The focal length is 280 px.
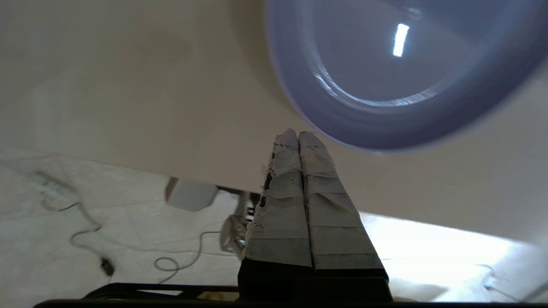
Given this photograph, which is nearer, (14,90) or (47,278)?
(14,90)

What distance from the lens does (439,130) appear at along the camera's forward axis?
214mm

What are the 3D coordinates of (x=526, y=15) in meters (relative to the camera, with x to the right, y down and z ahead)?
(0.168, -0.095, 0.185)

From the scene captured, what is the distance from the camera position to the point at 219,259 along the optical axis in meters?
1.677

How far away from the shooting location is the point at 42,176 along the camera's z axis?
1200 mm

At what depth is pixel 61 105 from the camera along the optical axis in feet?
0.626

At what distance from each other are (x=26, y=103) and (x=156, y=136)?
0.085m

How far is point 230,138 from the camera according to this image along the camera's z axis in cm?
22.3

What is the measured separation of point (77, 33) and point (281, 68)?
0.414 ft

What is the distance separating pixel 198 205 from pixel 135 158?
3.092ft

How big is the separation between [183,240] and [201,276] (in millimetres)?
349

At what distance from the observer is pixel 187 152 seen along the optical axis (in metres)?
0.225

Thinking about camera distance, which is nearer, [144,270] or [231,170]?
[231,170]

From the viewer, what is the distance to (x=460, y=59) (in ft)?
0.672

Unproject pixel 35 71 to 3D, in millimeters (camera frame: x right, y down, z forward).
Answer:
(-154, -55, 176)

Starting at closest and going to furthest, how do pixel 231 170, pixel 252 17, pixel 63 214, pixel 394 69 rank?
pixel 252 17, pixel 394 69, pixel 231 170, pixel 63 214

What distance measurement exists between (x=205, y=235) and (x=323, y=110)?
4.886ft

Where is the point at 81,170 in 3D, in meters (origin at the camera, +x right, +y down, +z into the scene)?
(-0.863, 0.057, 1.217)

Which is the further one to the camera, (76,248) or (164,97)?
(76,248)

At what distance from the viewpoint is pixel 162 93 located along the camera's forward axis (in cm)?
19.5

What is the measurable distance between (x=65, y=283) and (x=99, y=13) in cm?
202.2

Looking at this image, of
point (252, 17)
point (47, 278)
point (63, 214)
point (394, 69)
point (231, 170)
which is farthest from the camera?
point (47, 278)

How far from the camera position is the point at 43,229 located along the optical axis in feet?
4.471
